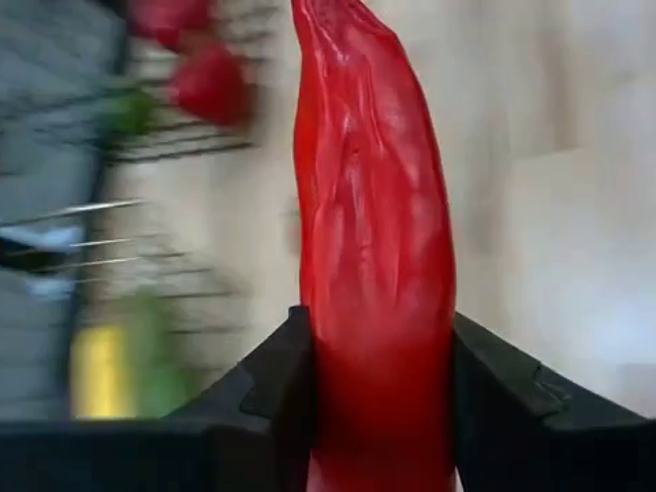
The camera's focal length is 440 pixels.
**Question:** depth check: the spot at (463, 443) vs the spot at (584, 306), which is farther
**Answer:** the spot at (584, 306)

**Question:** how far away is the spot at (477, 114) from the camera in this shot
Answer in mm.
**Answer:** approximately 298 mm

**Question:** For the spot at (548, 118) and the spot at (399, 407), which is farther from the camera?
**Answer:** the spot at (548, 118)

**Question:** closer one? the spot at (438, 443) / the spot at (166, 66)
**Answer:** the spot at (438, 443)

